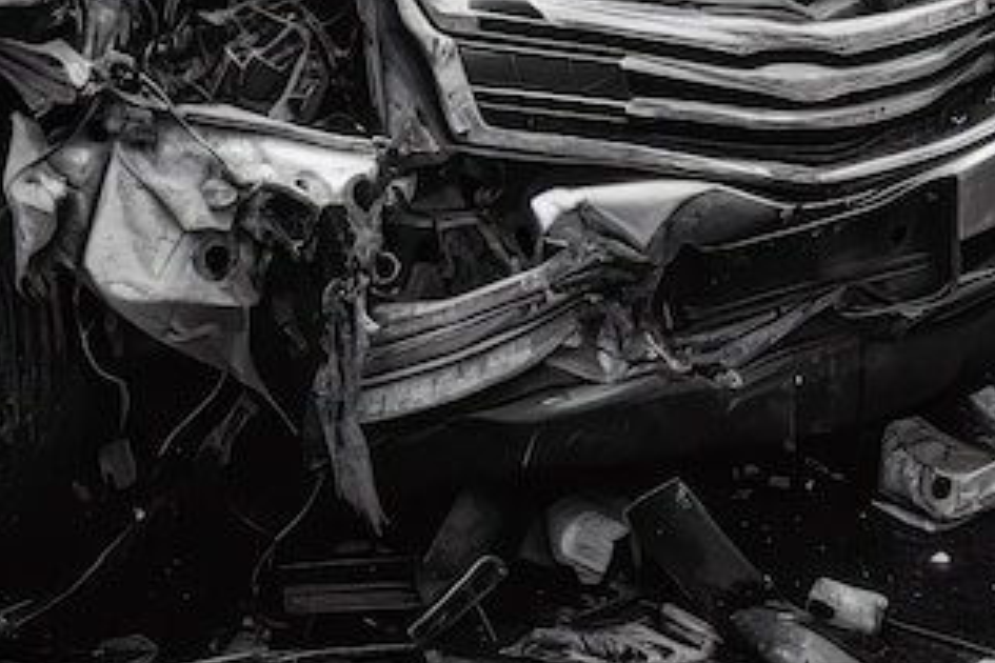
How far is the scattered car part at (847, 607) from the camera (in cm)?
404.7
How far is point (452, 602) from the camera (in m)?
3.910
